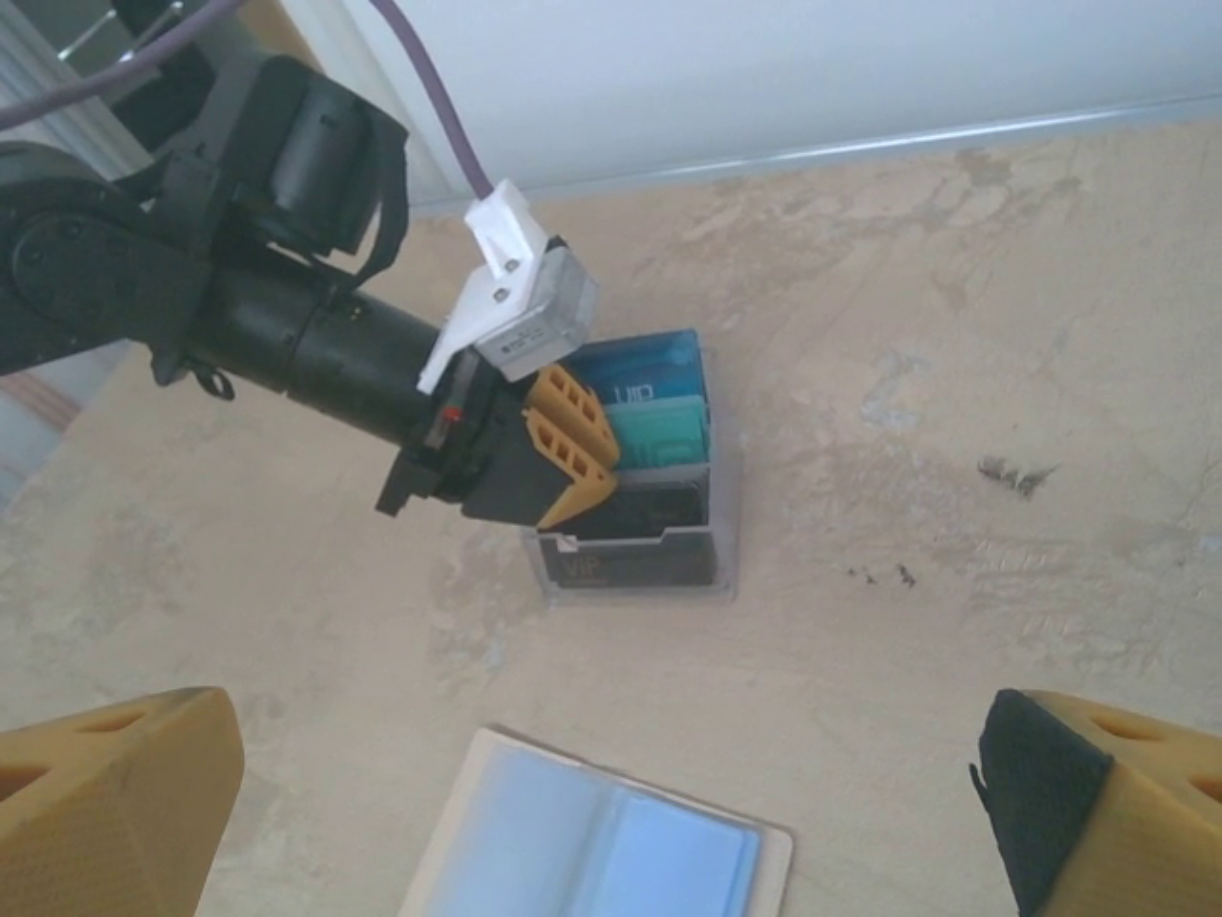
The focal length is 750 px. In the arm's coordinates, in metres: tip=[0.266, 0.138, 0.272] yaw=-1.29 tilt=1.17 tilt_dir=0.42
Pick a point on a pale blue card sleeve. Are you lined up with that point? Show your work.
Pale blue card sleeve: pixel (602, 841)
Where the gripper would land, going straight down: below the picture
Error right in the picture ~ -0.093 m
Error up in the picture ~ 0.042 m
Picture right, in the arm's axes = (cos(yaw), sin(yaw)) = (cos(-1.29), sin(-1.29)) = (0.277, -0.961)
Picture up, in the arm's axes = (-sin(yaw), cos(yaw)) = (0.961, 0.277)
Move = error right * picture right + error up * picture up = -0.093 * (0.277, -0.961) + 0.042 * (0.961, 0.277) = (0.015, 0.101) m
Target = tip + move = (0.266, 0.138) + (0.015, 0.101) = (0.281, 0.239) m
Distance to move = sqrt(0.015**2 + 0.101**2) = 0.102 m
Lined up (within 0.02 m)? 0.102 >= 0.02, so no
